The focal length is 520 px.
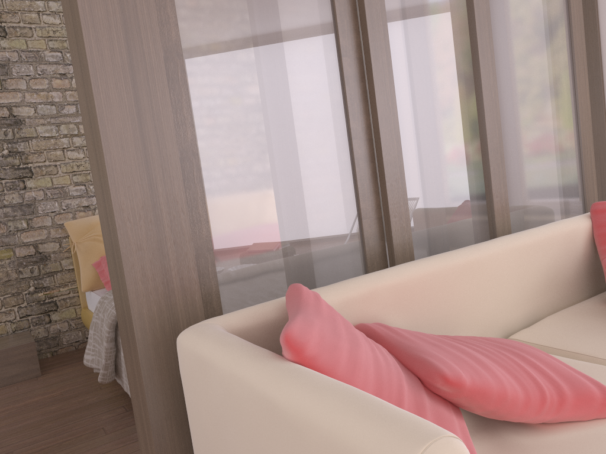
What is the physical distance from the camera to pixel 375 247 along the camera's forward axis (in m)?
2.00

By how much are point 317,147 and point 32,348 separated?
2646mm

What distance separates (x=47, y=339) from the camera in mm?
3888

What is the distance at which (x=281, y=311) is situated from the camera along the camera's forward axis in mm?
1398

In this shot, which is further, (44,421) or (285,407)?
(44,421)

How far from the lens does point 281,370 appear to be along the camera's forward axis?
2.98ft

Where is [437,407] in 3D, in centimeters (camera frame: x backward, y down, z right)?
(-109, 38, 28)

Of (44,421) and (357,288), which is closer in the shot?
(357,288)

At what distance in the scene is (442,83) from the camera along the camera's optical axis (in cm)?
213

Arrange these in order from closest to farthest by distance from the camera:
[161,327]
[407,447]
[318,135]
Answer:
[407,447]
[161,327]
[318,135]

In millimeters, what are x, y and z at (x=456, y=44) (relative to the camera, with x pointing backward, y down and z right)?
(-2173, -756, 636)

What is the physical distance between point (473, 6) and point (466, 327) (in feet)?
4.27

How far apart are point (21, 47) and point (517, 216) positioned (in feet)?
11.6

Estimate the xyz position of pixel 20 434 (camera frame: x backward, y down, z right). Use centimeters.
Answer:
(-260, 103, -140)

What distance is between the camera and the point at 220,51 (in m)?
1.66

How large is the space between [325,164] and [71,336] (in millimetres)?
2978

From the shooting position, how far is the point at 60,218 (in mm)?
3924

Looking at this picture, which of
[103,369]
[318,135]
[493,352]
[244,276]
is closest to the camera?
[493,352]

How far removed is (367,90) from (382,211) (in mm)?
475

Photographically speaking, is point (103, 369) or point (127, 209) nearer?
point (127, 209)

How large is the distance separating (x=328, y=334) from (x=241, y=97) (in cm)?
92

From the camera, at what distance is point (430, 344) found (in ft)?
4.35

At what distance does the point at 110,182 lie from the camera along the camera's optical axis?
137 cm
